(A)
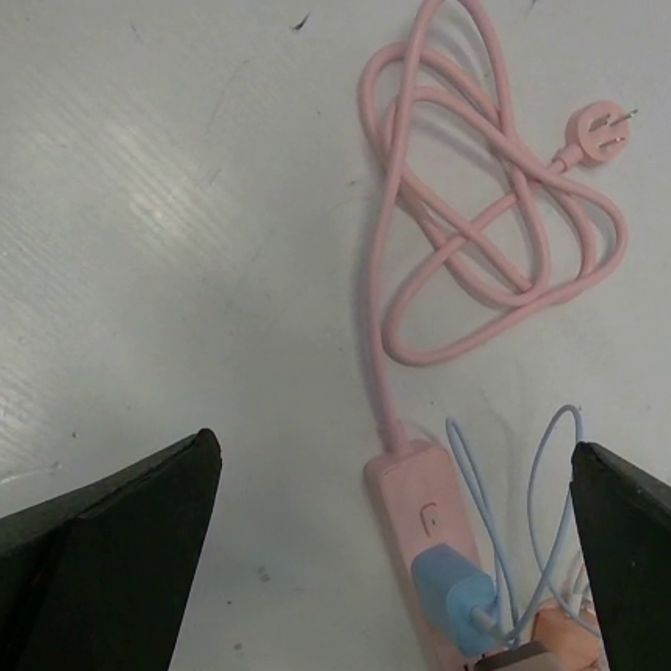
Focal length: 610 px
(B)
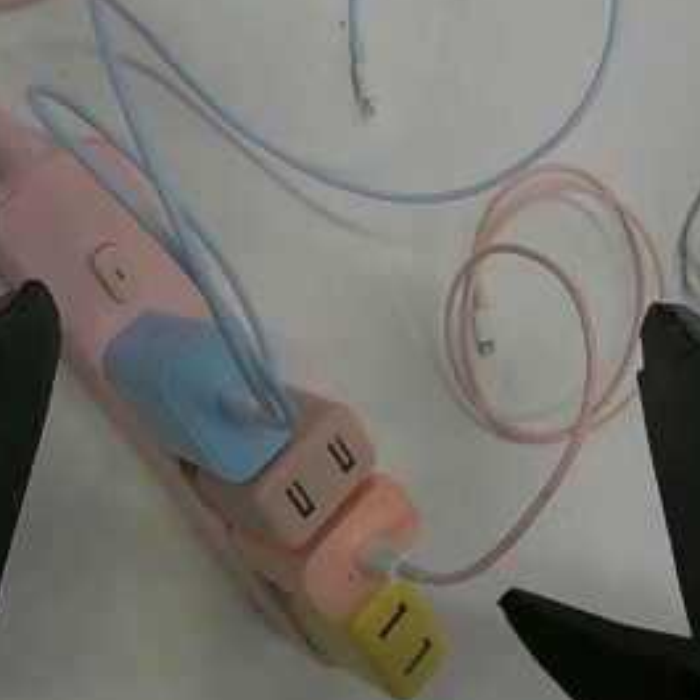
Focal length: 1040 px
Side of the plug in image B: left.
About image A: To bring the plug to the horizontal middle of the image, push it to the left.
